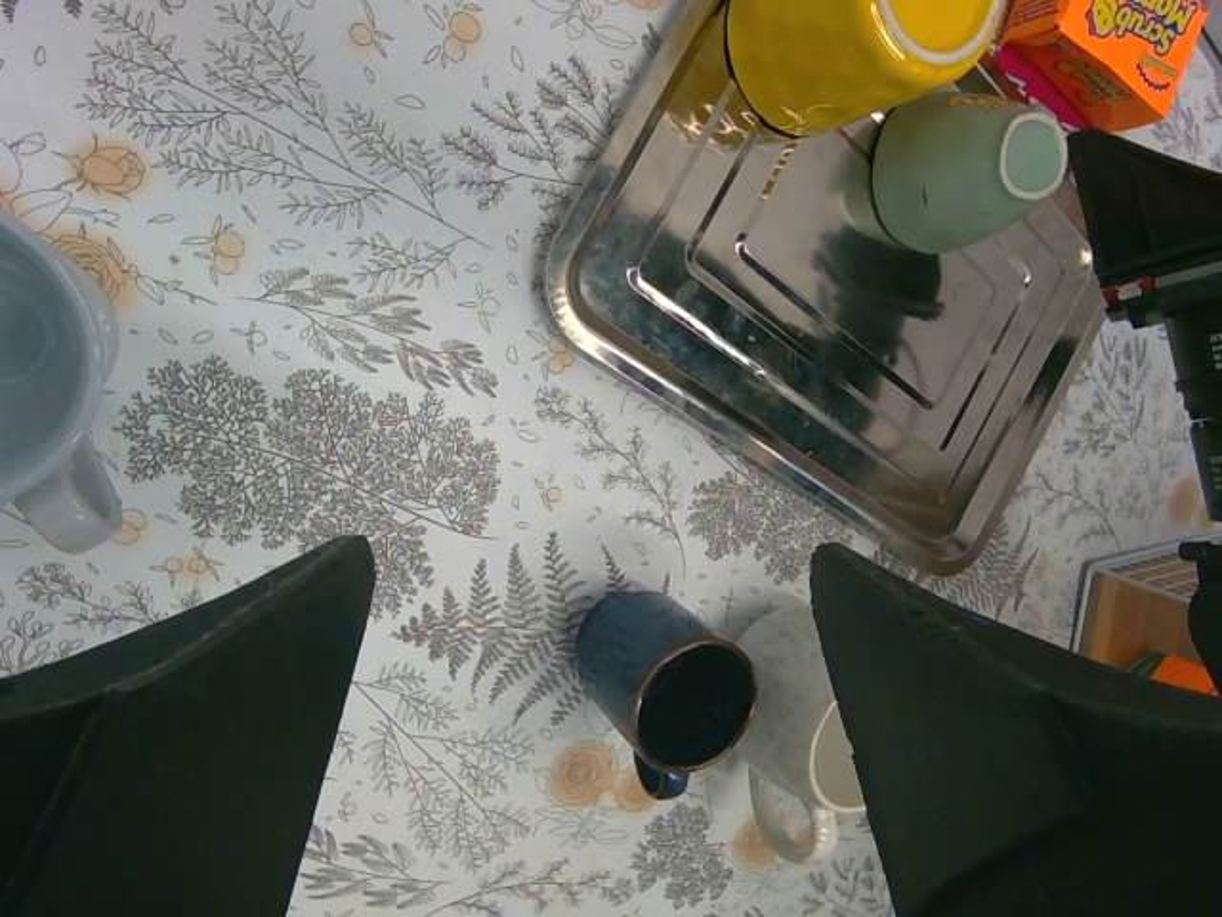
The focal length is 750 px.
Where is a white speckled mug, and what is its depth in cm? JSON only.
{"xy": [795, 746], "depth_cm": 35.8}
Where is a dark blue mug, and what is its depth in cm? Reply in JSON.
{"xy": [673, 682], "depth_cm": 37.3}
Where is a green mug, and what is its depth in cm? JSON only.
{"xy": [965, 163], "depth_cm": 37.1}
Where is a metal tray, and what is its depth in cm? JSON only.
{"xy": [722, 266], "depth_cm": 37.8}
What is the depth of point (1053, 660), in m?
0.087
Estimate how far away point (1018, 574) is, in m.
0.524
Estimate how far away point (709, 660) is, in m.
0.354
